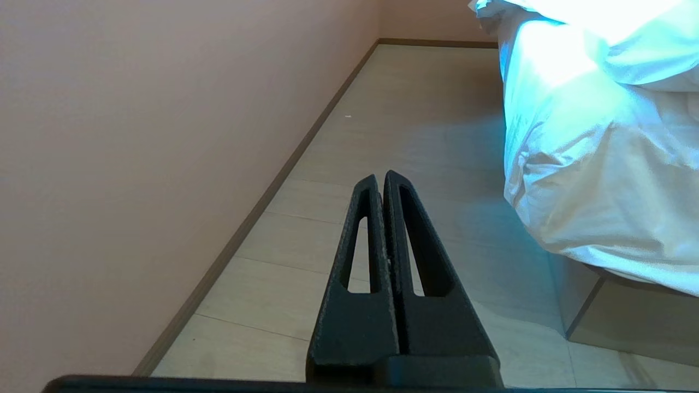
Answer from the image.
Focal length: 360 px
Check: pixel <131, 323> nearer than 110 cm to camera? (yes/no)
=> Yes.
How long would a straight line from pixel <243, 161> to the duvet at <590, 153> be? Roughly is fine.
=> 79 cm.
Next: depth of pixel <449, 82> minus depth of the duvet at <590, 153>. Roughly is fine.
=> 138 cm.
Which one is less deep in the scene, pixel <243, 161> or pixel <92, 65>?
=> Pixel <92, 65>.
Distance of pixel <677, 148> from the lens? Roughly is fine.
=> 45 cm.
